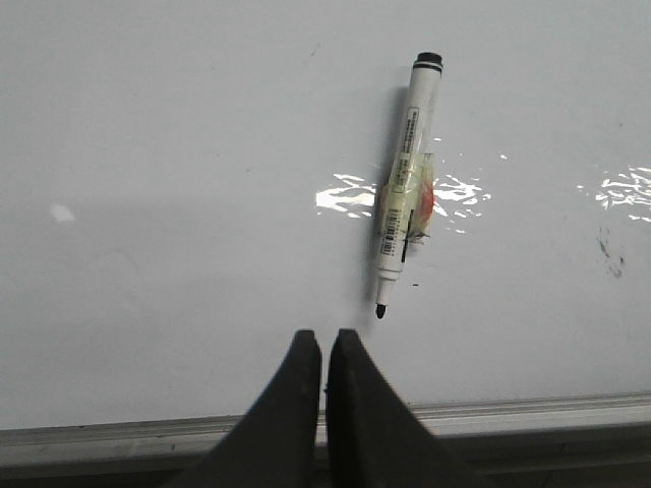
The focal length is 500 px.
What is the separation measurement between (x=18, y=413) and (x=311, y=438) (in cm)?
25.1

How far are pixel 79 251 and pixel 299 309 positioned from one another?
0.118 metres

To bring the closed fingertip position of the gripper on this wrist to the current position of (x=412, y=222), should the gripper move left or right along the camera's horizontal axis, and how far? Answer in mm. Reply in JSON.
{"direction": "right", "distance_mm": 45}

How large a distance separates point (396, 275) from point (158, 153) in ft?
0.458

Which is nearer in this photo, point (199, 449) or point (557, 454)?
point (199, 449)

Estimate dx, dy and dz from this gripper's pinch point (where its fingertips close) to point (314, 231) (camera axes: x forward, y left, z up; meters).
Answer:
(0.158, 0.006, 0.029)

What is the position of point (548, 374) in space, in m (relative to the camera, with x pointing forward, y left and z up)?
(0.292, -0.128, -0.087)

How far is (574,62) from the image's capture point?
288 mm

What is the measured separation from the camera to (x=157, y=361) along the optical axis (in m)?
0.267

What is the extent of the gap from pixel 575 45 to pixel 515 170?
0.262 ft

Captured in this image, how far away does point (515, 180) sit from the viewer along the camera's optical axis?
0.284 metres

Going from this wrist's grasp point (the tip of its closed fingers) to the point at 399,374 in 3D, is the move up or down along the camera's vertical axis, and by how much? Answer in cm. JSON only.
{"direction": "down", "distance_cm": 5.2}

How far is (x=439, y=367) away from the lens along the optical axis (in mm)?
286

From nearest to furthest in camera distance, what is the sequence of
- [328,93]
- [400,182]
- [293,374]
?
[293,374], [400,182], [328,93]

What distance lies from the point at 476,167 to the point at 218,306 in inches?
6.37

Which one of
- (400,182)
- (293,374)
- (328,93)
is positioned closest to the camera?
(293,374)

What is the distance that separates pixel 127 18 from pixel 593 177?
0.270 metres

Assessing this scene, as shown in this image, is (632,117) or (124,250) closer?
(124,250)

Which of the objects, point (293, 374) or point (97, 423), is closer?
point (293, 374)

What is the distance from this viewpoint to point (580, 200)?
0.944 feet

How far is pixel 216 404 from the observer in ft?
0.892

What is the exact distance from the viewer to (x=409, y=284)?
11.04 inches

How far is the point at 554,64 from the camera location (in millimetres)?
287

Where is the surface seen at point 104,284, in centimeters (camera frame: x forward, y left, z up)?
(26.3, 11.5, -3.1)

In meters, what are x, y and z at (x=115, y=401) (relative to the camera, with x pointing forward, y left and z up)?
(0.266, 0.111, -0.093)

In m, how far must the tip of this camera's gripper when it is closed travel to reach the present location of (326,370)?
0.146

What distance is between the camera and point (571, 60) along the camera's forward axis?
0.288 metres
